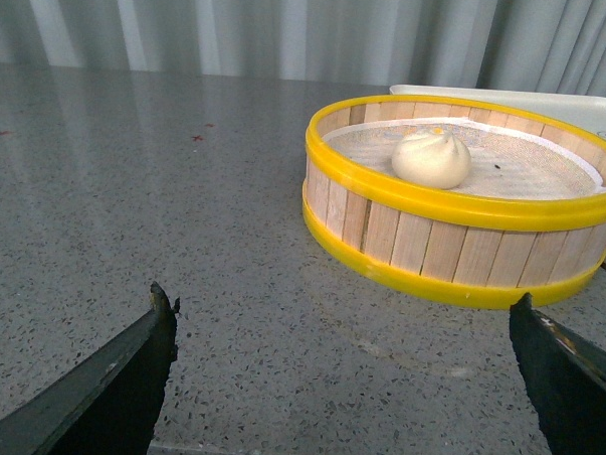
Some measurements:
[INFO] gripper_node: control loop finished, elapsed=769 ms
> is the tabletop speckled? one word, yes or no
Yes
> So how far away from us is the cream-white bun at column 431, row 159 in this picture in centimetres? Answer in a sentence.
It's roughly 28 cm from the lens.
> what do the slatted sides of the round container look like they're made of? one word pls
Wood
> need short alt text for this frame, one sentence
A pale bun sits in a round, yellow-rimmed steamer basket on a speckled grey table, with dark gripper fingers in the foreground.
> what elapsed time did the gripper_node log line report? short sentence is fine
The log line reported an elapsed time of 769 ms.
